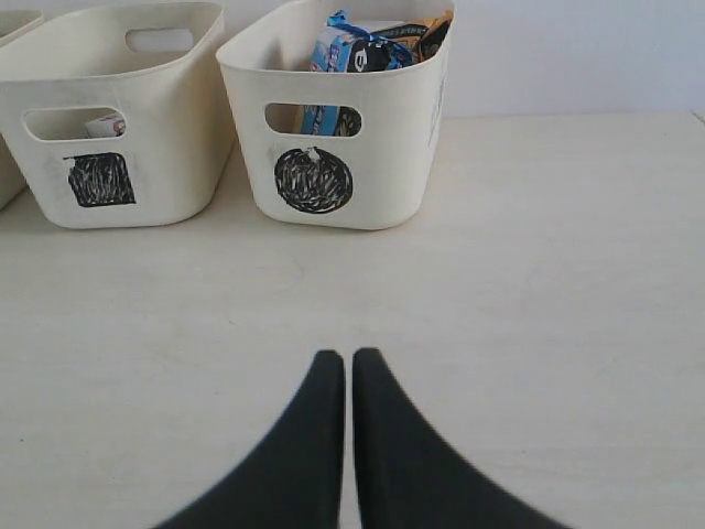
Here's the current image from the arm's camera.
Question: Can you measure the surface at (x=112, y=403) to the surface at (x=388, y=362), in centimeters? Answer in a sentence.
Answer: I'd say 17.2 centimeters.

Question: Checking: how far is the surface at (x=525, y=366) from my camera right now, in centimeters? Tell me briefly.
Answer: Around 34.2 centimeters.

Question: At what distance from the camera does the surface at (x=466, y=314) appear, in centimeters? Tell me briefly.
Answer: About 38.3 centimeters.

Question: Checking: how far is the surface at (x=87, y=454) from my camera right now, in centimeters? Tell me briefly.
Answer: Around 30.8 centimeters.

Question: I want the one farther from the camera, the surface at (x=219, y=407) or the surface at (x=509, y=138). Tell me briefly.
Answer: the surface at (x=509, y=138)

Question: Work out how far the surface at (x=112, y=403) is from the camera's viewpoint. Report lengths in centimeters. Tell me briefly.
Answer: About 33.5 centimeters from the camera.

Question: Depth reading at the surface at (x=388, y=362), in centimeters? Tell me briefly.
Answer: Looks like 35.0 centimeters.

